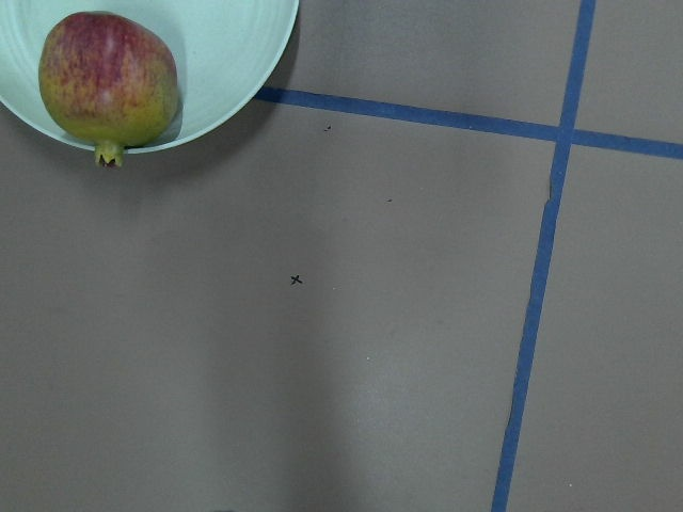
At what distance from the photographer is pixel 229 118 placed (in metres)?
0.34

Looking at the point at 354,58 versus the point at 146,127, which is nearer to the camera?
the point at 146,127

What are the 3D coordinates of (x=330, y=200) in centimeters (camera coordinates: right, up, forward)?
(-0.9, 3.8, 34.1)

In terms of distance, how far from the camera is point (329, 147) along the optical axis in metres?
0.34

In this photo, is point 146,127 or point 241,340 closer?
point 146,127

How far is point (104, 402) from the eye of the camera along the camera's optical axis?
1.161ft

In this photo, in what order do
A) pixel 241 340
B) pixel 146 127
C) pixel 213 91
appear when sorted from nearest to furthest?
pixel 146 127
pixel 213 91
pixel 241 340

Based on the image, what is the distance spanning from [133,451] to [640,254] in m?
0.38

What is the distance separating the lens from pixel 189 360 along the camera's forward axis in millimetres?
350

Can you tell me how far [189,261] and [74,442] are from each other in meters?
0.16

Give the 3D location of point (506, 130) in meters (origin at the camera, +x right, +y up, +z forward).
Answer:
(0.111, 0.084, 0.334)

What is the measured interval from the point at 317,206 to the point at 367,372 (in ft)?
0.40

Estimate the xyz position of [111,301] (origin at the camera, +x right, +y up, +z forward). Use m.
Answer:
(-0.164, -0.033, 0.349)

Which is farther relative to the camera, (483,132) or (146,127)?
(483,132)

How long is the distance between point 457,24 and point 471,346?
219 mm

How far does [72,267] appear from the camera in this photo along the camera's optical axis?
0.35m

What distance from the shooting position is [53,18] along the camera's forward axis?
1.091ft

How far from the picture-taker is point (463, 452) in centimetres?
34.8

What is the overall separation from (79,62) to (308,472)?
29.7 cm

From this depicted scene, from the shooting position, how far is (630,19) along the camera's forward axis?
0.33 m

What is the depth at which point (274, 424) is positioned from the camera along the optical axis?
1.152 feet

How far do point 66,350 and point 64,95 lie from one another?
18.3cm

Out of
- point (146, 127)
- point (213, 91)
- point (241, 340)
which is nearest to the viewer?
point (146, 127)
